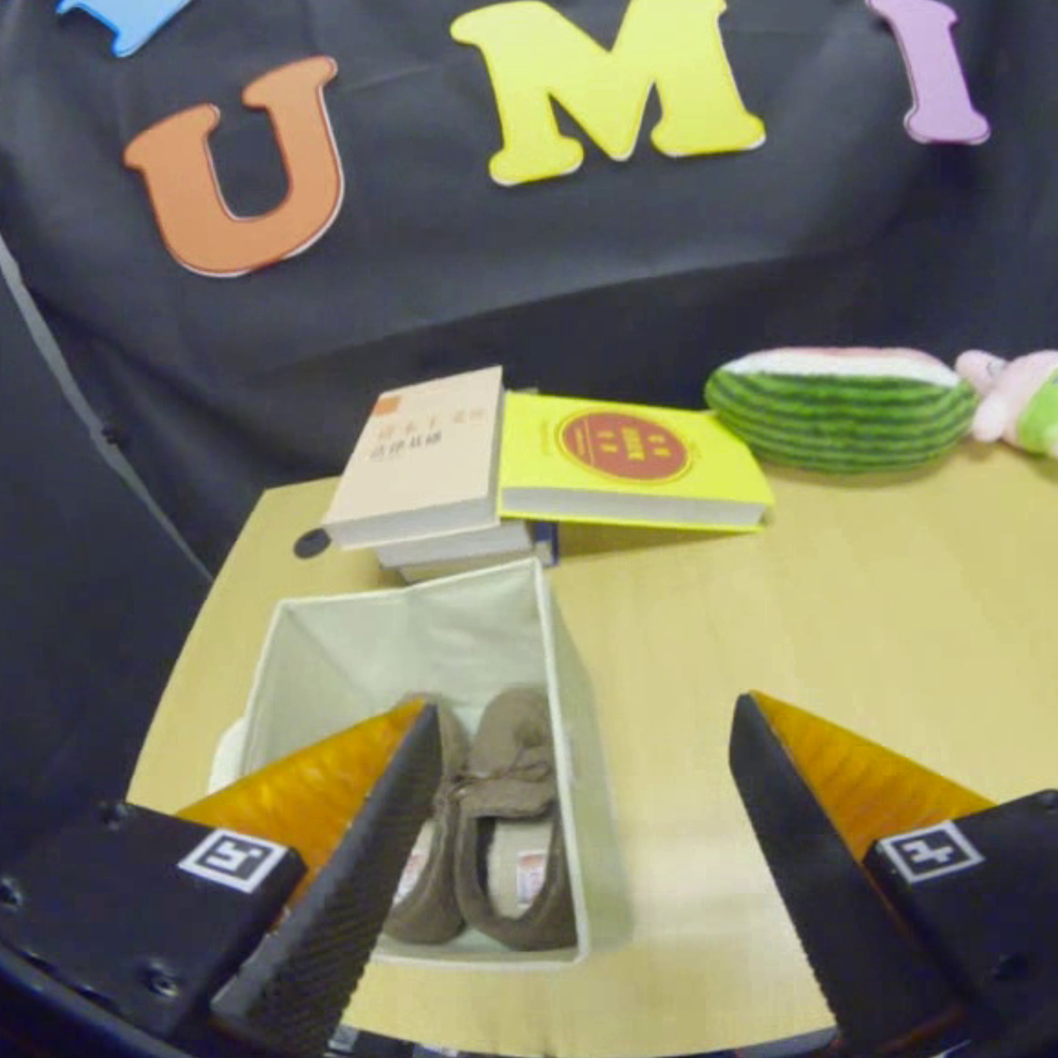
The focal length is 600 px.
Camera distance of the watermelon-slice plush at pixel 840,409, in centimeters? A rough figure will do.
The watermelon-slice plush at pixel 840,409 sits about 55 cm away.

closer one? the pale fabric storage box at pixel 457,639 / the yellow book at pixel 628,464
The pale fabric storage box, by the look of it.

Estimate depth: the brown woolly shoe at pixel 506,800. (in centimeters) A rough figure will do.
About 35 cm from the camera.

